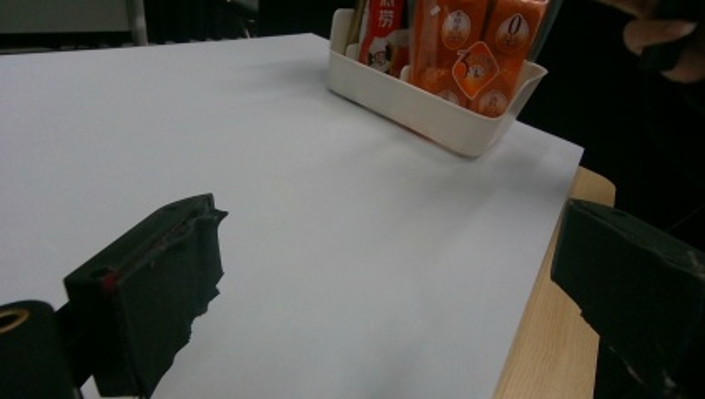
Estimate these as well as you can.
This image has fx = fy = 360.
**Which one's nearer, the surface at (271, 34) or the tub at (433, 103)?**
the tub at (433, 103)

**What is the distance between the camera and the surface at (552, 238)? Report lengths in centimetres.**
approximately 31.6 cm

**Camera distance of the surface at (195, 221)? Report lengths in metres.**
approximately 0.081 m

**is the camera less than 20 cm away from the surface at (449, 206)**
no

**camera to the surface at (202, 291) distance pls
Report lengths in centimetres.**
approximately 8.5 cm

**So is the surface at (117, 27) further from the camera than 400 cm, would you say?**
no

